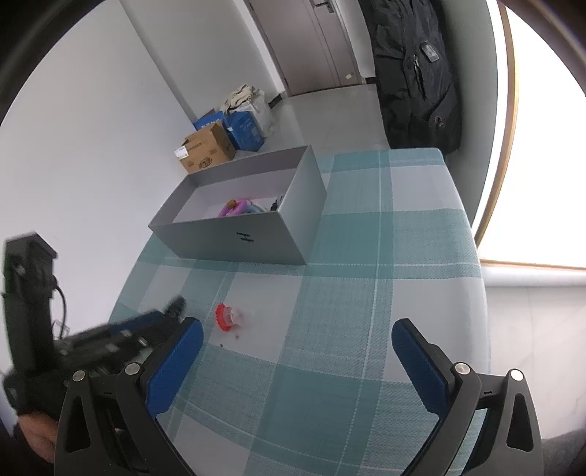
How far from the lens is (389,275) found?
158 millimetres

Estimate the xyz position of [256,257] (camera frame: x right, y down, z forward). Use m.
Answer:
(-0.038, 0.003, 0.201)

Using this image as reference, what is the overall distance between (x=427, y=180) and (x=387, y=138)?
1.009 ft

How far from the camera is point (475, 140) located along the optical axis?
25.0 centimetres

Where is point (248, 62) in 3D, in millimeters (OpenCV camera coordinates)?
(-464, -1744, 1467)

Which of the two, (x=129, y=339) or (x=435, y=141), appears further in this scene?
(x=435, y=141)

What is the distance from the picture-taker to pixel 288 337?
0.511 feet

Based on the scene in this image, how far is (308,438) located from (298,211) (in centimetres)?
16.1

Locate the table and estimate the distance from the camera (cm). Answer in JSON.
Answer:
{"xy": [458, 205], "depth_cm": 16.8}

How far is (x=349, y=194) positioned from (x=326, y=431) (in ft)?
0.693

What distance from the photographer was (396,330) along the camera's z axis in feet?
0.312

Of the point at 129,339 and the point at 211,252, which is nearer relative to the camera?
the point at 129,339

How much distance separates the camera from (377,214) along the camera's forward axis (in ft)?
0.645

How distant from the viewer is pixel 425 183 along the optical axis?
0.646ft

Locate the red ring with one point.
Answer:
(224,318)

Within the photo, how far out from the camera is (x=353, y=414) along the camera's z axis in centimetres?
10.9

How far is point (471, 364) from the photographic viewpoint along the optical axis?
97 millimetres

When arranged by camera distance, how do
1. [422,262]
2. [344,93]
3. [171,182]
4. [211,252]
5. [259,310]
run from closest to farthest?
[422,262], [259,310], [211,252], [171,182], [344,93]

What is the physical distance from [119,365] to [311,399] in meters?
0.122
